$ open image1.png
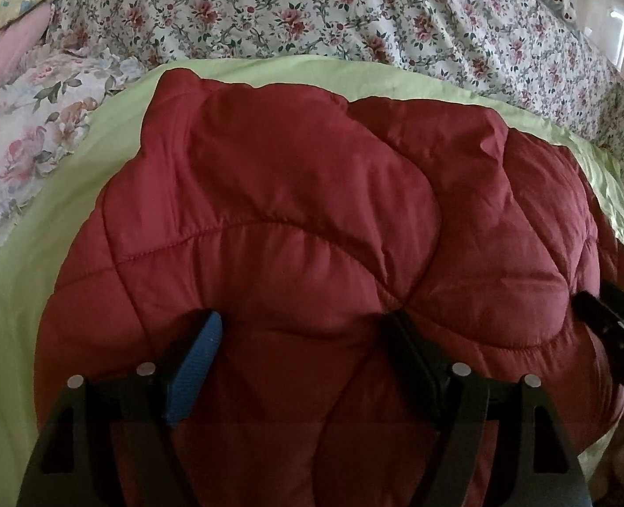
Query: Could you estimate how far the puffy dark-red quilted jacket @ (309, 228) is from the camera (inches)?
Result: 4.4 in
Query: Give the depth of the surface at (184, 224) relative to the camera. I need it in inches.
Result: 4.5 in
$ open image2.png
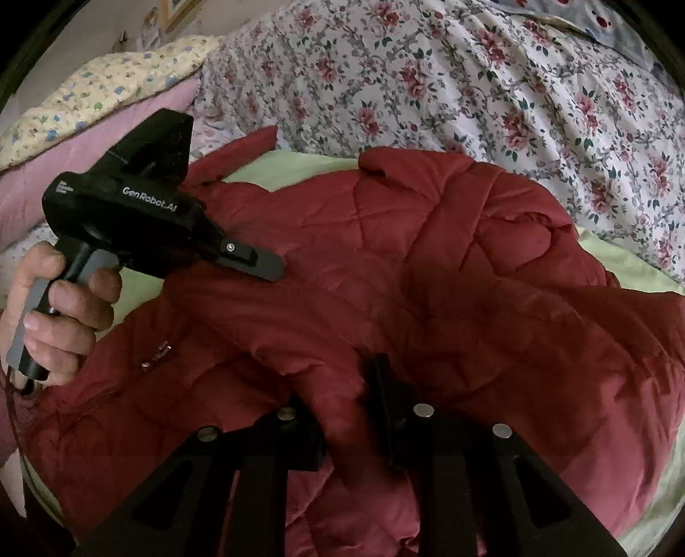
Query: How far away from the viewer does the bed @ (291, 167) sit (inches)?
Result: 16.4 in
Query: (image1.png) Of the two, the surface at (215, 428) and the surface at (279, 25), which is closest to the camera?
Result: the surface at (215, 428)
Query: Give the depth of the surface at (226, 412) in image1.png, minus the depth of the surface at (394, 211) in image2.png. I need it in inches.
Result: -4.4 in
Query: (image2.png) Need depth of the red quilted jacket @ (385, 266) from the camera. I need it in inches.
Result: 6.6 in
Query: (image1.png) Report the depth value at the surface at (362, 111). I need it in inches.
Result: 6.9 in
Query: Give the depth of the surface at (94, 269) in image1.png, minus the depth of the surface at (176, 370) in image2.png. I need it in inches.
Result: -3.5 in
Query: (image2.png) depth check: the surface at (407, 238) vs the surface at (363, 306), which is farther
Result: the surface at (407, 238)
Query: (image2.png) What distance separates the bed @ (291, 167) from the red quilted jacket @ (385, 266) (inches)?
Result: 13.5 in
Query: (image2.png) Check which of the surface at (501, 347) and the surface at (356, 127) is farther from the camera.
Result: the surface at (356, 127)
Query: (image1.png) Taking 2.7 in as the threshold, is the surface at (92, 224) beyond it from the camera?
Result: yes
